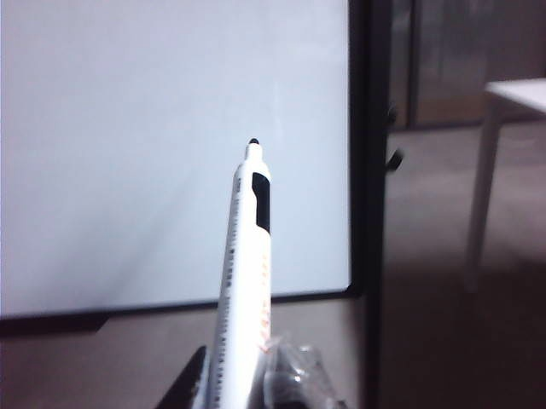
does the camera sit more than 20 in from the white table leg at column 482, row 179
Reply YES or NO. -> YES
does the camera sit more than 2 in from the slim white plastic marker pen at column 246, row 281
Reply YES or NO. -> YES
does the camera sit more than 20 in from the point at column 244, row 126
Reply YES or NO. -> NO
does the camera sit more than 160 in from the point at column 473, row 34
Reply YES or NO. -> NO
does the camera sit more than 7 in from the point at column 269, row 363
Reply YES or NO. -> NO
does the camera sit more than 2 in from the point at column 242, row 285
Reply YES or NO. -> YES
